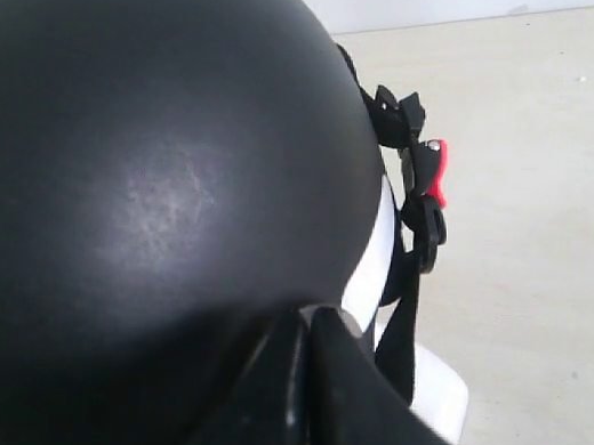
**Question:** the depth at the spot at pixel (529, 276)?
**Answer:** 17.0 in

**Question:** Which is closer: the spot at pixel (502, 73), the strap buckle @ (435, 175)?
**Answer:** the strap buckle @ (435, 175)

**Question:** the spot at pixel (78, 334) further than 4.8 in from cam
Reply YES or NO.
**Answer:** NO

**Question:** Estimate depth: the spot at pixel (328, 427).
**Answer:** 3.1 in

